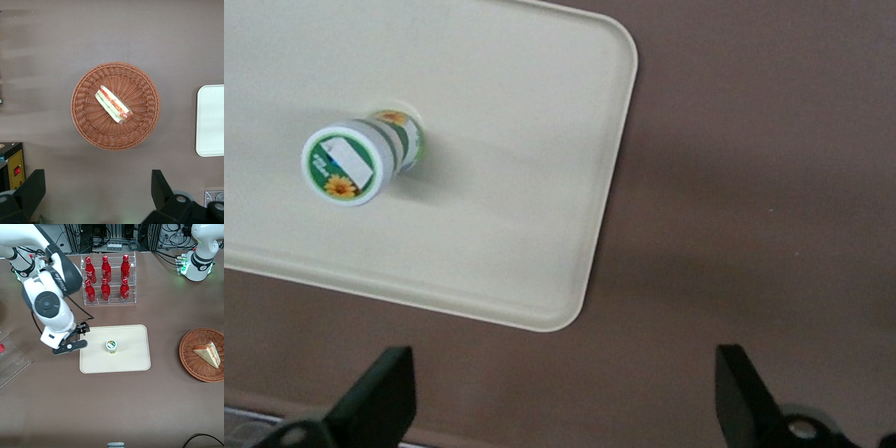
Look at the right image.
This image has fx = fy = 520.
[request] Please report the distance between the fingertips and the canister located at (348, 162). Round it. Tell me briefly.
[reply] It's 24 cm.
